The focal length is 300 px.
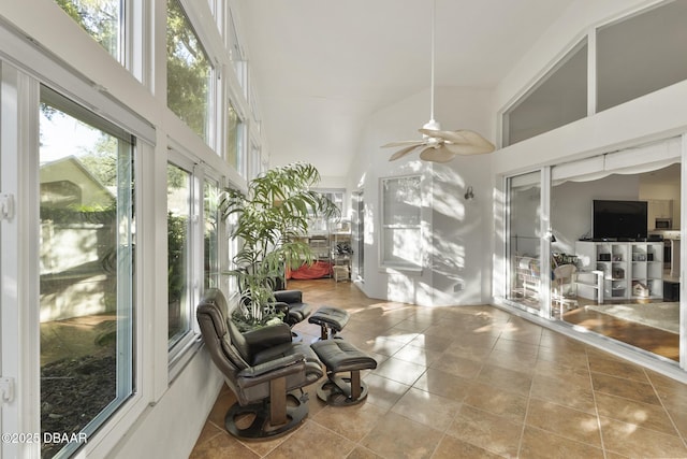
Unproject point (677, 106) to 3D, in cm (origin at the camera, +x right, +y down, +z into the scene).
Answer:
(288, -105, 262)

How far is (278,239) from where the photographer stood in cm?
328

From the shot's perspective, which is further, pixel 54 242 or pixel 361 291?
pixel 361 291

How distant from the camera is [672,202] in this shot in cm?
472

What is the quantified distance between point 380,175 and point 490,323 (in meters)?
3.20

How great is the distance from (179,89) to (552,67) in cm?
466

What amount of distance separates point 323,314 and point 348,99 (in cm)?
409

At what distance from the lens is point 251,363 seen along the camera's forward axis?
251 cm

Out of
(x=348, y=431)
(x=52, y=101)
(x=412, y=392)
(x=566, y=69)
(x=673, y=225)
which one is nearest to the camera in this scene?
(x=52, y=101)

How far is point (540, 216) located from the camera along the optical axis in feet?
14.4

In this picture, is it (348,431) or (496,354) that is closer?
(348,431)

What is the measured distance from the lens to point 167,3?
1788 mm

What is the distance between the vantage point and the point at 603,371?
2963 mm

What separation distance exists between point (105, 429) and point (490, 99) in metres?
6.31

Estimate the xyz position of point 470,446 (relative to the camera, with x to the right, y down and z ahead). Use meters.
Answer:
(0.82, 1.39, 1.96)

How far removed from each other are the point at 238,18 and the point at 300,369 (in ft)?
12.2

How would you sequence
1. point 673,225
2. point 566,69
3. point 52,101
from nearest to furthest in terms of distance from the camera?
point 52,101 < point 566,69 < point 673,225

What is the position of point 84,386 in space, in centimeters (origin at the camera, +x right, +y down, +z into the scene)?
(-97, 59, 114)

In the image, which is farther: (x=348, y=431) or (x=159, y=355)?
(x=348, y=431)

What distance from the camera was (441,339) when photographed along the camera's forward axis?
151 inches

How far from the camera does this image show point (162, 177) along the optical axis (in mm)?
1535

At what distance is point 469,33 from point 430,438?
14.7ft

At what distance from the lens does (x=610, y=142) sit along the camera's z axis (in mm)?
3186
